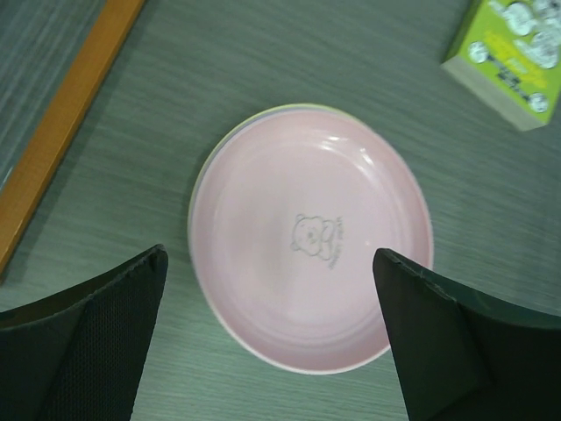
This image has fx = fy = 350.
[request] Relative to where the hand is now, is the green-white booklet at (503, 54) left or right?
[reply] right
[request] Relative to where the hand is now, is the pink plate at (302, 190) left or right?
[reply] right
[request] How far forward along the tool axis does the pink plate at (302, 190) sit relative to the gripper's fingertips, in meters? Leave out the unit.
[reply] 0.112
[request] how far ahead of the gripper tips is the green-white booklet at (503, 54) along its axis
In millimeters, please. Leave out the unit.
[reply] 275
